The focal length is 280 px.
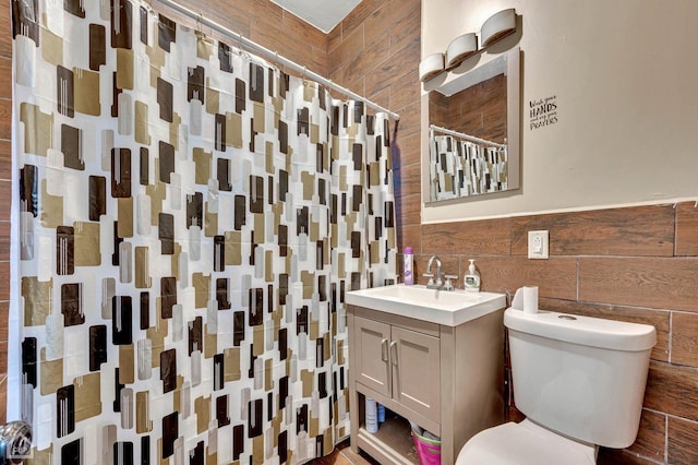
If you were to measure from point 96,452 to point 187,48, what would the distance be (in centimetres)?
140

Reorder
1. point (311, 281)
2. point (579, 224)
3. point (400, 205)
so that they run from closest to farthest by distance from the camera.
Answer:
1. point (579, 224)
2. point (311, 281)
3. point (400, 205)

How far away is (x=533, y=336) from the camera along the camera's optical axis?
40.3 inches

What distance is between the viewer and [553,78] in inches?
45.9

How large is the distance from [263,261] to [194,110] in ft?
2.14

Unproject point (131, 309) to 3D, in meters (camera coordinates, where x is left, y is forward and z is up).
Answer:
(0.72, 0.93, -0.25)

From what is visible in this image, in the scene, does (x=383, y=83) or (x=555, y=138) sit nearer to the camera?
(x=555, y=138)

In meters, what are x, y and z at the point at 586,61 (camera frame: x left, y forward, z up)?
(-0.91, 1.08, 0.66)

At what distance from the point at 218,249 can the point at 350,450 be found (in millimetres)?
1279

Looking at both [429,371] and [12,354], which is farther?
[429,371]

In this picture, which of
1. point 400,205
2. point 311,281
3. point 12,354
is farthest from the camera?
point 400,205

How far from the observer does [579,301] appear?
1.09 metres

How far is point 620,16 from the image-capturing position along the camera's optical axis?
101 centimetres

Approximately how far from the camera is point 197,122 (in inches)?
42.6

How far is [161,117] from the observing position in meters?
1.00

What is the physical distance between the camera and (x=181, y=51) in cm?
105

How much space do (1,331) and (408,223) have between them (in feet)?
6.65

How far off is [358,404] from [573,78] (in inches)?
69.3

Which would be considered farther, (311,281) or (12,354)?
(311,281)

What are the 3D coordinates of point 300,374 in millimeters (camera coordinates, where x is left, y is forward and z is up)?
(237, 1383, -696)

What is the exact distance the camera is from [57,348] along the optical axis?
2.68 feet

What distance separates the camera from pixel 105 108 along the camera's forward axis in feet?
2.92

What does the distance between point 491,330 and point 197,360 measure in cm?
121
